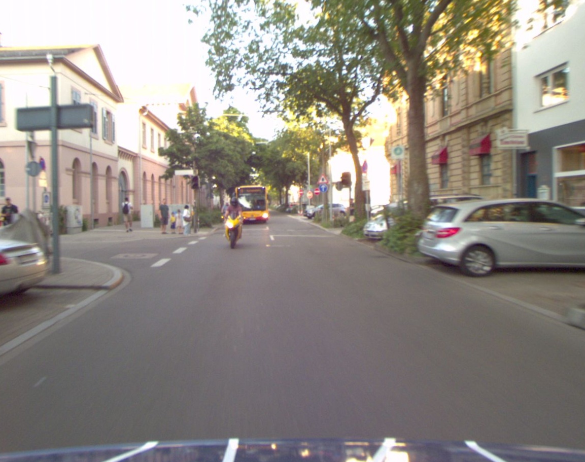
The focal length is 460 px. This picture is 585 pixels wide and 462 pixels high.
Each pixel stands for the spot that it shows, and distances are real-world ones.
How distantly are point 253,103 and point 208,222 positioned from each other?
335 inches

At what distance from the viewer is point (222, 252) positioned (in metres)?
14.9

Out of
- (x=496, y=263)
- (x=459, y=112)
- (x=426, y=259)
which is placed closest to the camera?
(x=496, y=263)

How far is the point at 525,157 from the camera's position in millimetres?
19583

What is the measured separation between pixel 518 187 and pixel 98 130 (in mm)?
21946

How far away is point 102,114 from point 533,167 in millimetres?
22869

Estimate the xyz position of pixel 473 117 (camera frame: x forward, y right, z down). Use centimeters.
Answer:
(2312, 843, -549)

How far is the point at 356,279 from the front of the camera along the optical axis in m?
10.1

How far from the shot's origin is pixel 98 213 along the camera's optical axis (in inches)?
1046

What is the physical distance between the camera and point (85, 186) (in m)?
24.2

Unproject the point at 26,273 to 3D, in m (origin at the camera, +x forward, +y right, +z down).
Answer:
(6.71, -4.15, 0.66)

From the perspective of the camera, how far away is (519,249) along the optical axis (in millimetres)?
9706

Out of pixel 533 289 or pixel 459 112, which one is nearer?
pixel 533 289

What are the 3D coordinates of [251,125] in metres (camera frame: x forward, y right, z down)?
(68.73, -6.60, -16.02)

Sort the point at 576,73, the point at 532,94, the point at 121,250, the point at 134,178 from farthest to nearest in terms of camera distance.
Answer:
1. the point at 134,178
2. the point at 532,94
3. the point at 576,73
4. the point at 121,250

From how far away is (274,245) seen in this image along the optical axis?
17.2 metres

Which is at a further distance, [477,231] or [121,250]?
[121,250]

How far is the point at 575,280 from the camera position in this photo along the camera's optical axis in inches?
391

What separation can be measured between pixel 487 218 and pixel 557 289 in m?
1.73

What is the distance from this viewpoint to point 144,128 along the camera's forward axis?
125ft

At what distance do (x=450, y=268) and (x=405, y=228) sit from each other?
3.85m

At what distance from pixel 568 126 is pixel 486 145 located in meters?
4.81

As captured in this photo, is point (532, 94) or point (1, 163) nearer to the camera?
point (532, 94)
